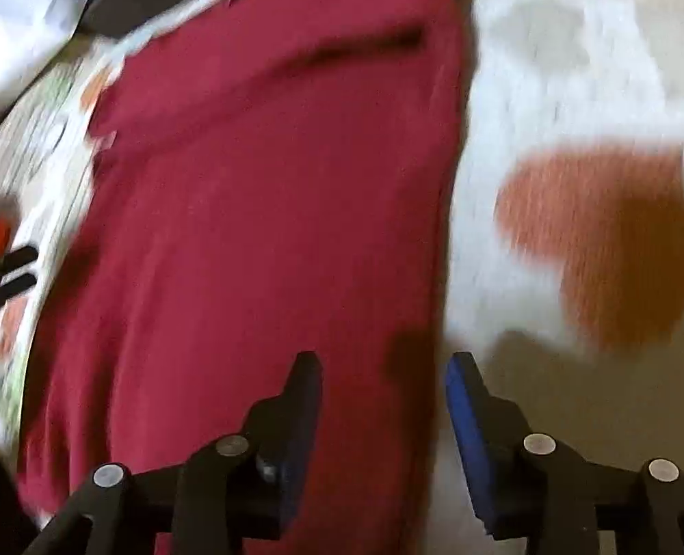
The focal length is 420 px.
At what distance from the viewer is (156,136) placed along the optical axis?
306 millimetres

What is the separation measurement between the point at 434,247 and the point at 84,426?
0.821 feet

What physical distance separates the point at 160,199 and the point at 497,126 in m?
0.229

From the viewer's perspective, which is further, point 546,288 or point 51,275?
point 51,275

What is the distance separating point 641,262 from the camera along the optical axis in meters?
0.129

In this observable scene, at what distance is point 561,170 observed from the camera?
157 millimetres

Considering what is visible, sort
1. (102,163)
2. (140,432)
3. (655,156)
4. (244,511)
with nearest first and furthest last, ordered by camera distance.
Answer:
(244,511) → (655,156) → (140,432) → (102,163)

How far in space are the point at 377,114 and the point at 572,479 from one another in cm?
18.6

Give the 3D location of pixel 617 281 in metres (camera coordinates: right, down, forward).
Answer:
(0.101, 0.003, 0.132)

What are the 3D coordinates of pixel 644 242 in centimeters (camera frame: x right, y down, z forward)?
(11.5, -1.2, 13.0)

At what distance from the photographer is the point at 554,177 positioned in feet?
0.516

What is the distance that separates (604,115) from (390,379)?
0.496ft

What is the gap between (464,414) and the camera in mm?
92

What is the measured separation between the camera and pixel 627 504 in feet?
0.193

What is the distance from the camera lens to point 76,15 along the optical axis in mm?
554

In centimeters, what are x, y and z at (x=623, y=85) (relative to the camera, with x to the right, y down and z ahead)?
(13.5, -9.2, 15.4)

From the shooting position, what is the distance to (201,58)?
296 millimetres

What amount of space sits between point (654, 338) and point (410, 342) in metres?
0.094

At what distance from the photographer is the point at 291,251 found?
0.201 metres

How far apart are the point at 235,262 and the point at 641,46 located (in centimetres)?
24.7

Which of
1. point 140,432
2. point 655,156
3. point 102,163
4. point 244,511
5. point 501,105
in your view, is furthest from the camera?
point 102,163

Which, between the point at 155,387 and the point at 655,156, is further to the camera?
the point at 155,387

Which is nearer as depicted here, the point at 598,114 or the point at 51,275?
the point at 598,114
